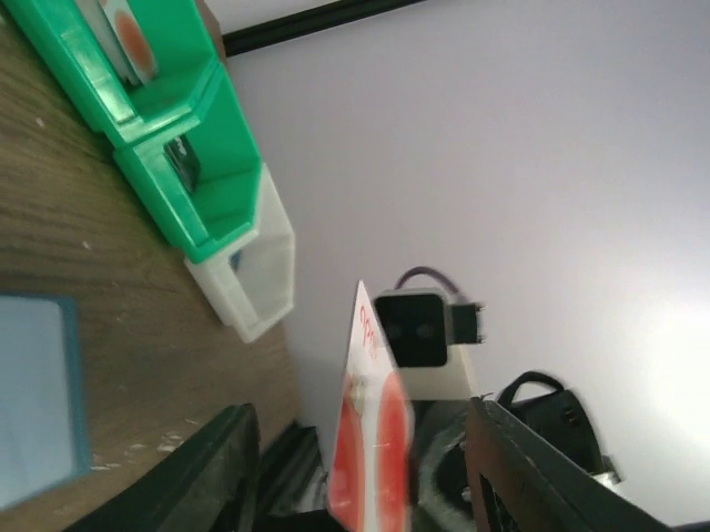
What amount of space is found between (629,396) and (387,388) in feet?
2.505

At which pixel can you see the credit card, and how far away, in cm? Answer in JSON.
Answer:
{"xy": [372, 444], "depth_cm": 11.6}

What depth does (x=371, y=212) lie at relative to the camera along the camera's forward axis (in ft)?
2.587

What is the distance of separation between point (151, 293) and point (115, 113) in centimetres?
14.5

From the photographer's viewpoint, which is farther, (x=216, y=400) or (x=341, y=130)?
(x=341, y=130)

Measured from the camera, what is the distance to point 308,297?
784mm

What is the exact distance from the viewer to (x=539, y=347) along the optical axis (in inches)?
29.21

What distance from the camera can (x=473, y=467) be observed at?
0.275 ft

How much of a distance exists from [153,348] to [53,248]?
115mm

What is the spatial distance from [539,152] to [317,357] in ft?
1.755

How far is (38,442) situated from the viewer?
0.218 m

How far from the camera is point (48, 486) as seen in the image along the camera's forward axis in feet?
0.721

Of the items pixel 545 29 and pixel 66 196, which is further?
pixel 545 29

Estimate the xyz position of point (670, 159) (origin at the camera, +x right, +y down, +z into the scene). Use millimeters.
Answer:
(532, -190, 735)

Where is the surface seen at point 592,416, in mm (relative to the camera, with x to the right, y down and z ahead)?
(392, 246, 722)

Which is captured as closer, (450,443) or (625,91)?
(450,443)

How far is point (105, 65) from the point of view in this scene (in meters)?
0.303

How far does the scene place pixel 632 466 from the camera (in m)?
0.713

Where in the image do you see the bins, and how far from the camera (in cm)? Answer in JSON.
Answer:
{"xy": [168, 123], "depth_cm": 33.8}
